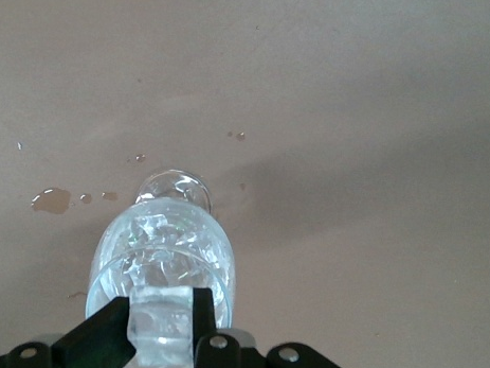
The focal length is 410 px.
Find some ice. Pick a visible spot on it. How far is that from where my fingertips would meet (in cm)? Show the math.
Where the fingertips would meet: pixel (159, 310), depth ≈ 16.4 cm
Ice: pixel (159, 323), depth ≈ 14.2 cm
Forward = object depth − fingertip depth = 14.2 − 16.4 = -2.2 cm
Right of the fingertips ≈ 0.1 cm
Down from the fingertips ≈ -0.3 cm
Straight-line distance = √(forward² + right² + down²) = √((-2.2)² + 0.1² + (-0.3)²) = 2.2 cm
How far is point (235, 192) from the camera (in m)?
0.372
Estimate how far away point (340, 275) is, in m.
0.382
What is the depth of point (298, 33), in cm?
35.4
